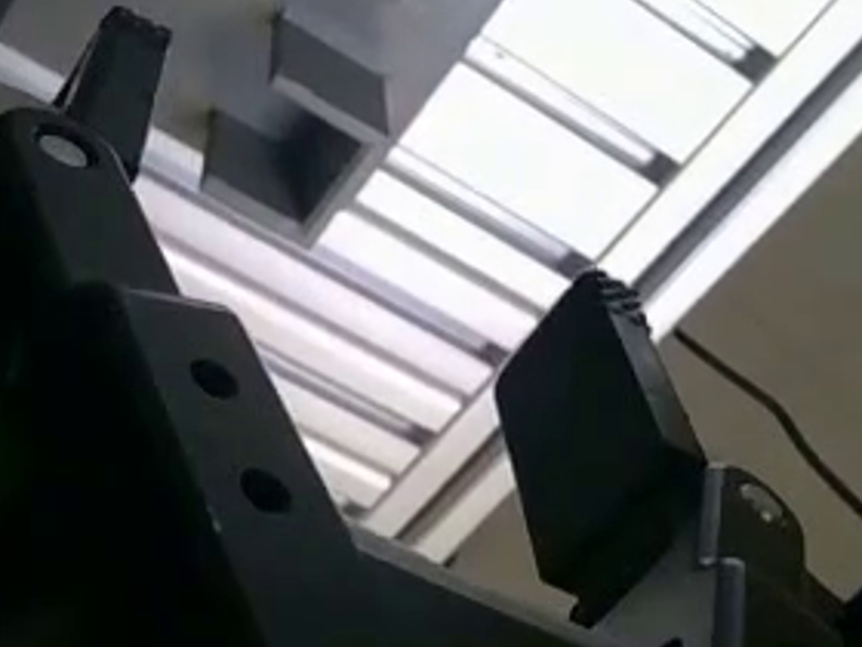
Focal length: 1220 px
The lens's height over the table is 30cm.
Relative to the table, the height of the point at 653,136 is 0cm.
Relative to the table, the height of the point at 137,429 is 24cm.
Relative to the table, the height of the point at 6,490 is 24cm.
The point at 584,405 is 20cm above the table.
